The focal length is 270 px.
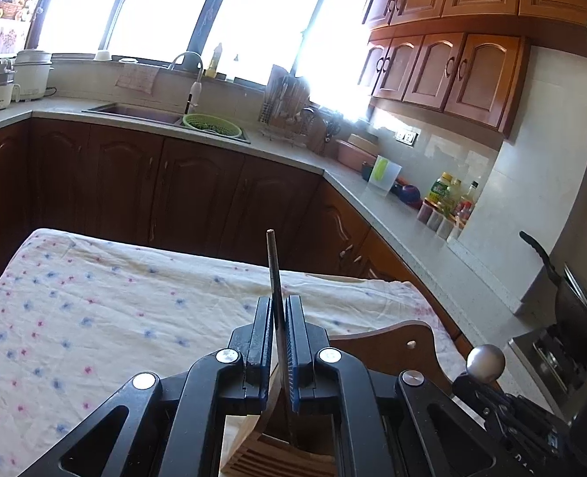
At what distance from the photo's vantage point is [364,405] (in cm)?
5.7

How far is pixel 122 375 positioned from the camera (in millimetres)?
206

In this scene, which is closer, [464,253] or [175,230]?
[464,253]

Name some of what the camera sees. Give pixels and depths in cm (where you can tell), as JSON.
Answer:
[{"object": "wok", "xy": [574, 312]}, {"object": "steel spoon", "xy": [485, 362]}, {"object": "thin metal utensil", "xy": [273, 272]}, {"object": "cloth-covered table", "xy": [91, 307], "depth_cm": 25.1}, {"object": "grey counter", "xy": [376, 194]}, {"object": "wooden utensil holder", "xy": [376, 343], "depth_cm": 15.4}]

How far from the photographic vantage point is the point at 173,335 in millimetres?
278

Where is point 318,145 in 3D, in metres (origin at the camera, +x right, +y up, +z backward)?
(0.149, 0.546, -1.532)

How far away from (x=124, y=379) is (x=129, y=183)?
3.397ft

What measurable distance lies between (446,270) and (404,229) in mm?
215

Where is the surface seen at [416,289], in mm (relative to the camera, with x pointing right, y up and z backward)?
(296, -121, -596)

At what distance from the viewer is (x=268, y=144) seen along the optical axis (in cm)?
126.6

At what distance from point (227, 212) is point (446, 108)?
3.475ft

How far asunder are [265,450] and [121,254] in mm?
343

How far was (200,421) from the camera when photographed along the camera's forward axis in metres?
0.05

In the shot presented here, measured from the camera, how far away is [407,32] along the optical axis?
40.69 inches

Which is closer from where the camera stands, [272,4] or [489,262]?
[489,262]

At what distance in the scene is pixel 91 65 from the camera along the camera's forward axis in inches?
40.78

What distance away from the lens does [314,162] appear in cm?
126.7

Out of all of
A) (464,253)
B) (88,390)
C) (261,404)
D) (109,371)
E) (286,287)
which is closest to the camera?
(261,404)
